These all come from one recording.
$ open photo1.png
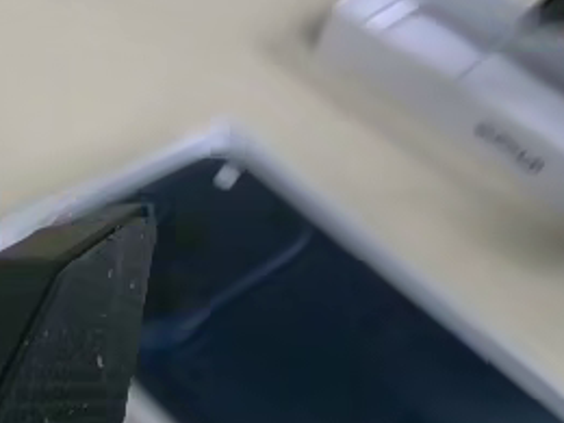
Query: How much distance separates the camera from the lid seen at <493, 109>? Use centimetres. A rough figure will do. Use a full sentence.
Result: The camera's distance to the lid seen at <493, 109> comes out to 32 cm.
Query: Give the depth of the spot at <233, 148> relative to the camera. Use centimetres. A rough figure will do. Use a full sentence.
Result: From the lens, the spot at <233, 148> is about 27 cm away.
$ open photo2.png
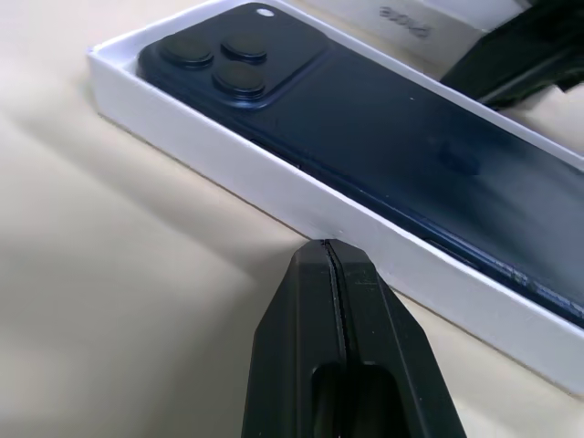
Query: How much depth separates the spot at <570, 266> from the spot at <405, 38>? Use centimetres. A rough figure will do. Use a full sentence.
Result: The depth gap between the spot at <570, 266> and the farther spot at <405, 38> is 10 cm.
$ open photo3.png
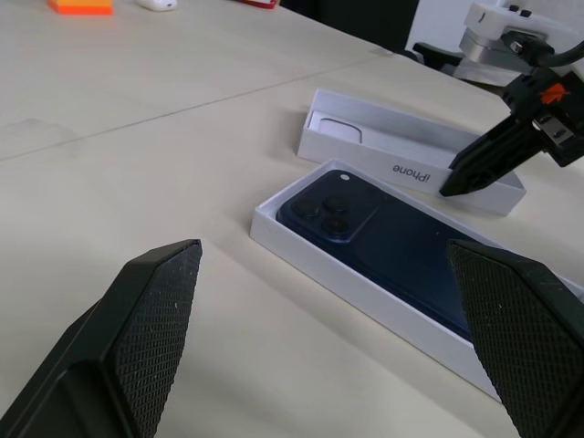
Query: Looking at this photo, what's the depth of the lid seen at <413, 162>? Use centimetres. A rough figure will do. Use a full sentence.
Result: The lid seen at <413, 162> has a depth from the camera of 26 cm.
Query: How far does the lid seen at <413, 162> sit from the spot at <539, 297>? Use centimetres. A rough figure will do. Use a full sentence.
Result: A straight line from the spot at <539, 297> to the lid seen at <413, 162> would be 21 cm long.
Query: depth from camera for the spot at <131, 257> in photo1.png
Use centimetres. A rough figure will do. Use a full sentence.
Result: The spot at <131, 257> in photo1.png appears at a camera distance of 10 cm.
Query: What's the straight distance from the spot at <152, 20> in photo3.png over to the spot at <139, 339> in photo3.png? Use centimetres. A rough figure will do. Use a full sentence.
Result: The Euclidean distance from the spot at <152, 20> in photo3.png to the spot at <139, 339> in photo3.png measures 47 cm.
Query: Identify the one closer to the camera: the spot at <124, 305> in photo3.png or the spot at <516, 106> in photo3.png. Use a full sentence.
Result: Comparing the spot at <124, 305> in photo3.png and the spot at <516, 106> in photo3.png, the smaller distance from the camera belongs to the spot at <124, 305> in photo3.png.
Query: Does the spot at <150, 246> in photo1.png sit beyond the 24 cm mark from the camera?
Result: No
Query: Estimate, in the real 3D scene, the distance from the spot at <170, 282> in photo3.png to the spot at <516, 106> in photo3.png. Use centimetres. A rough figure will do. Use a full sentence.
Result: The straight-line distance between the spot at <170, 282> in photo3.png and the spot at <516, 106> in photo3.png is 24 cm.
